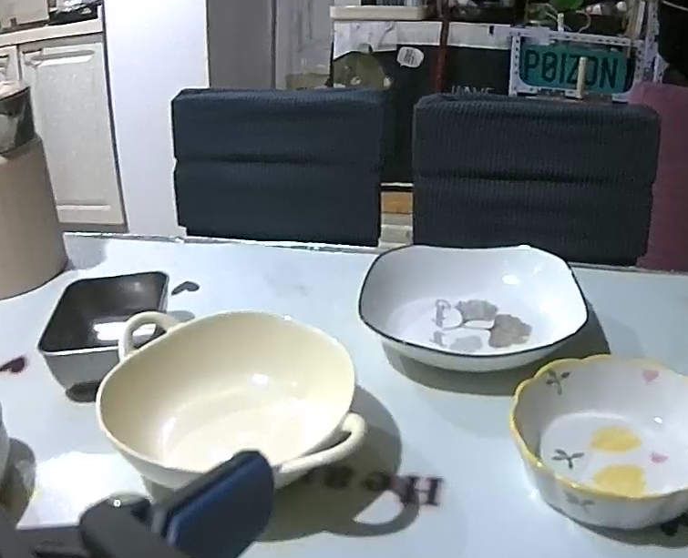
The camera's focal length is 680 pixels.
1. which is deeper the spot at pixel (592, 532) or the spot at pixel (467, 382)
The spot at pixel (467, 382).
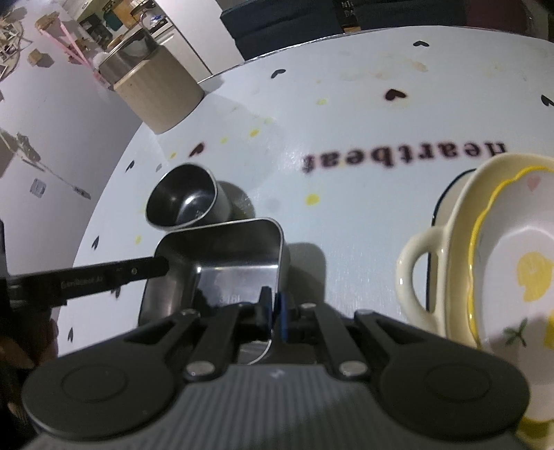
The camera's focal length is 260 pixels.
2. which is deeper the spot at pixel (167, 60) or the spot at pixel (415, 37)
The spot at pixel (167, 60).
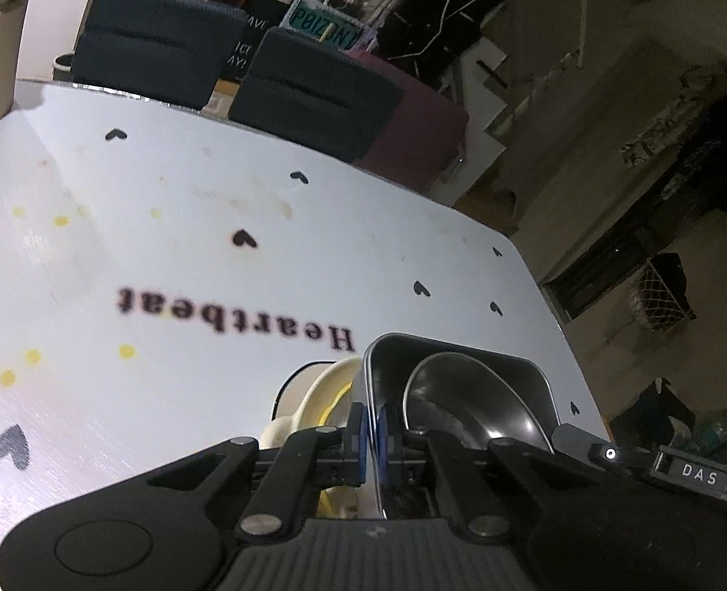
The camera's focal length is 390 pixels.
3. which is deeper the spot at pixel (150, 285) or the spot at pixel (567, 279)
The spot at pixel (567, 279).
